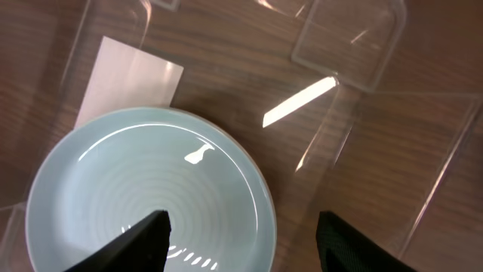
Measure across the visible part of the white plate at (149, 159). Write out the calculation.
Physical size ≈ 17.5 cm
Edge pixels: (31, 190), (266, 189)
Size in the image = √((266 − 31)² + (190 − 189)²) = 235 px
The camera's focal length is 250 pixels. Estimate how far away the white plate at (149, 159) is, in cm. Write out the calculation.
Distance = focal length × physical size / size in the image = 250 × 17.5 / 235 = 18.6 cm
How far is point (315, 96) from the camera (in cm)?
20.1
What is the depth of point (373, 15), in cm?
19.4
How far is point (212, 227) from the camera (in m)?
0.19
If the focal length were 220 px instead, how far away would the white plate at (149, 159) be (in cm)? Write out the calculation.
Distance = focal length × physical size / size in the image = 220 × 17.5 / 235 = 16.4 cm
